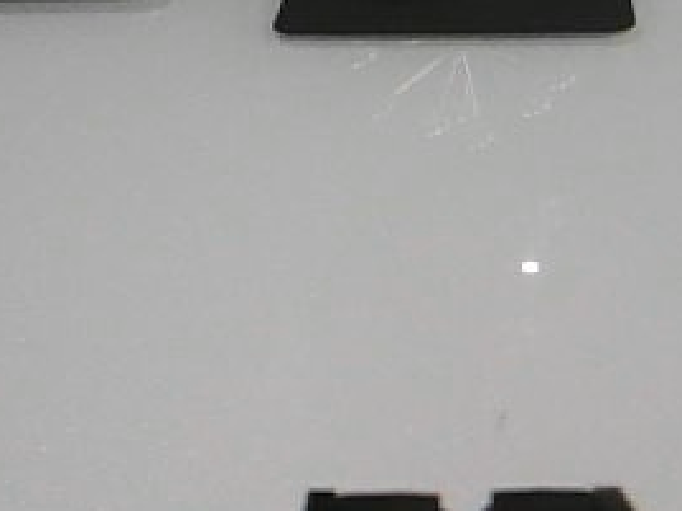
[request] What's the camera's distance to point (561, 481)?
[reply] 33.0 cm.
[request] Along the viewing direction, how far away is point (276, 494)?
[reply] 33.4 cm.
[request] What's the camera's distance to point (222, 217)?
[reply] 44.9 cm.
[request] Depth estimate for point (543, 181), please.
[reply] 45.3 cm.
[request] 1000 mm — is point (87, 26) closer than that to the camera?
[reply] Yep.
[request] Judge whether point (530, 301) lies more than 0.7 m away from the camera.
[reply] Nope.
